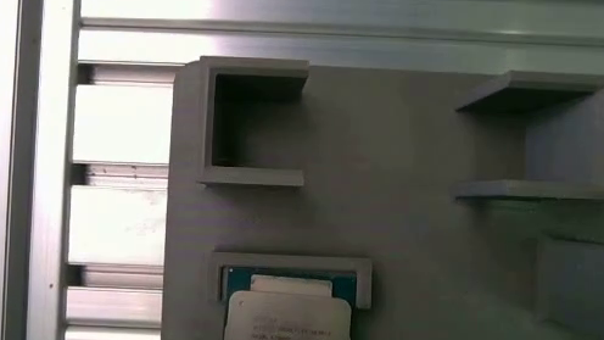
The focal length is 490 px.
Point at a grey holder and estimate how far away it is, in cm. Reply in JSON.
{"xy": [563, 113], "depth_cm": 16.1}
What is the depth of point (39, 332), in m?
0.19
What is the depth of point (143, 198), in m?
0.19
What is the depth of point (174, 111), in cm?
18.6
